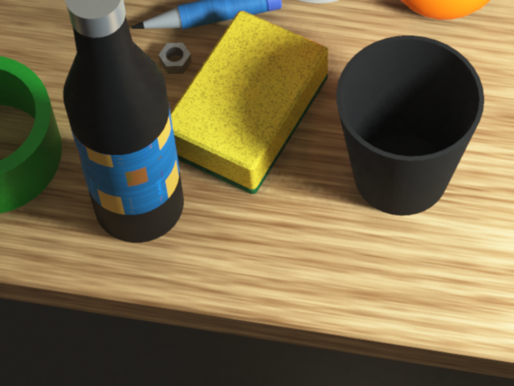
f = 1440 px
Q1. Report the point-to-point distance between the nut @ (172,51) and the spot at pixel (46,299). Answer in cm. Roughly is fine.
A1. 20cm

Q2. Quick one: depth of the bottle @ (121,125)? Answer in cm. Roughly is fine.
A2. 82cm

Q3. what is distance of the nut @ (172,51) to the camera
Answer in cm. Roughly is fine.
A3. 101cm

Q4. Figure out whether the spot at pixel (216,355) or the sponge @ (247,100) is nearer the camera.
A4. the sponge @ (247,100)

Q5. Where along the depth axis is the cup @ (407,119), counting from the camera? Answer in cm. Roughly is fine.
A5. 96cm

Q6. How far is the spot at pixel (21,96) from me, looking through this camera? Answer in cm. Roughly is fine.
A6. 98cm

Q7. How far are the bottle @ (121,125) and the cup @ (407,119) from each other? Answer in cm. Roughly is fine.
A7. 23cm

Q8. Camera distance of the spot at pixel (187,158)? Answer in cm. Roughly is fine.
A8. 96cm

